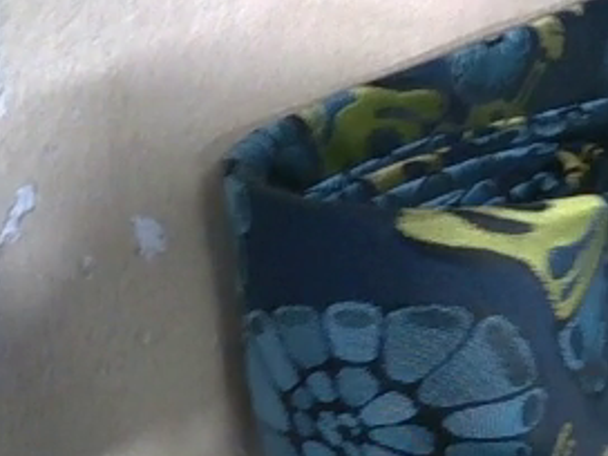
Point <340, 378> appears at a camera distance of 143 mm.
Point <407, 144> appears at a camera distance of 186 mm.
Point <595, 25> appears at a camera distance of 224 mm.
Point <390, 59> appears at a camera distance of 187 mm.
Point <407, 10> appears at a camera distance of 188 mm.
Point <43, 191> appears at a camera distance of 144 mm.
